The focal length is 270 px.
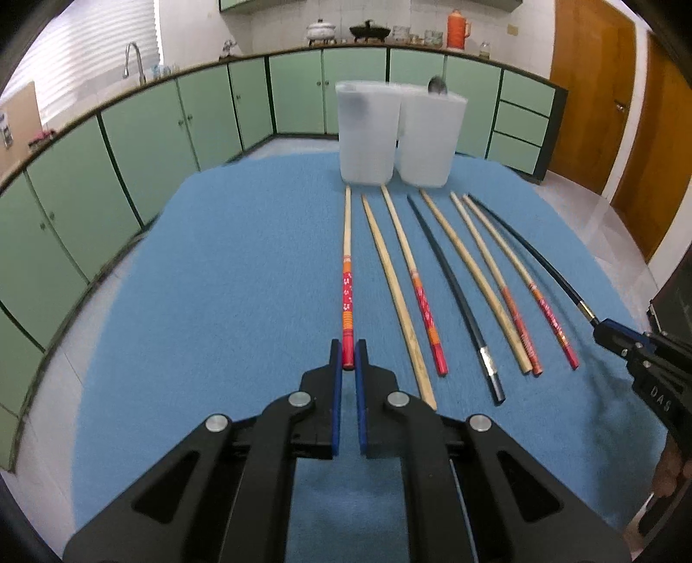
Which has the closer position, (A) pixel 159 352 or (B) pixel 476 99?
(A) pixel 159 352

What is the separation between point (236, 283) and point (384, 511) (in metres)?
0.20

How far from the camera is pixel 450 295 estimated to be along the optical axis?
199mm

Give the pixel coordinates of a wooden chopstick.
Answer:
(347, 295)

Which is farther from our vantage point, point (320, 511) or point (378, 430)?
point (320, 511)

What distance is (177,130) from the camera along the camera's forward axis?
104.2 cm

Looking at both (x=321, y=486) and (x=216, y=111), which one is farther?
(x=216, y=111)

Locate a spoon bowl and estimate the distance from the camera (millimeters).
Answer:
(437, 85), 252 millimeters

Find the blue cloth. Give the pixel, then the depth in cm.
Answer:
[216, 282], 21.3 cm

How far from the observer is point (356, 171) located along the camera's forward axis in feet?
0.97

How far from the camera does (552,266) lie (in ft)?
0.67

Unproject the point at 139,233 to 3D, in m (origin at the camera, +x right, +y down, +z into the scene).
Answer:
(-1.097, -0.269, 1.070)

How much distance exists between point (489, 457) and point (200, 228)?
0.32 metres

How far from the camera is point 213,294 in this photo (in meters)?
0.20

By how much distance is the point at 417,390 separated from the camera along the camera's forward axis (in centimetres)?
15.1

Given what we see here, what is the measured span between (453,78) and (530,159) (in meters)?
0.75

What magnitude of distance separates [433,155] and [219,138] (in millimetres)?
1632

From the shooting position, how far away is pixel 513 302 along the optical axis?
18.7 cm

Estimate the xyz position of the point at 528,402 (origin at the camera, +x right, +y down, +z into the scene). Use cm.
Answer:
(12.2, 8.0, 13.6)

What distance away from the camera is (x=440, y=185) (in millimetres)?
312
